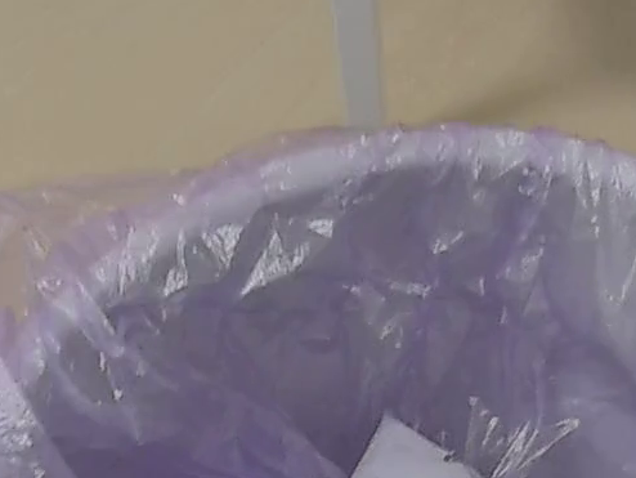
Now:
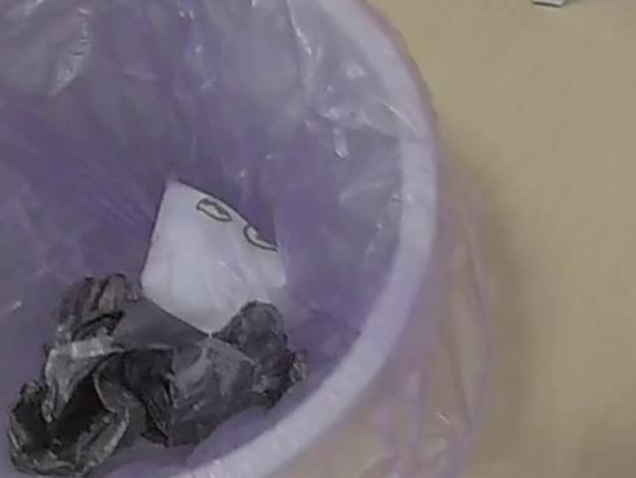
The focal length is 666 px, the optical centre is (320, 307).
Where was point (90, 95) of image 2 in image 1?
[365, 375]
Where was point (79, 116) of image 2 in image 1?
[343, 404]
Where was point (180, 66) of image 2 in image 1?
[511, 339]
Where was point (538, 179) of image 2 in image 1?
out of view
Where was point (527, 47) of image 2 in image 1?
out of view
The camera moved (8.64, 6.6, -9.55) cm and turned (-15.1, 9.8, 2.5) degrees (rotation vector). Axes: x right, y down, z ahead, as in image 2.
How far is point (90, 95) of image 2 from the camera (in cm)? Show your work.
Same point in image 1: (365, 375)
Lens distortion: too large to triangulate
Depth by eye ≈ 29.4 cm
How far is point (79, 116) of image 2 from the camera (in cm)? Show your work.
Same point in image 1: (343, 404)
Lens distortion: too large to triangulate
Depth by eye ≈ 29.7 cm
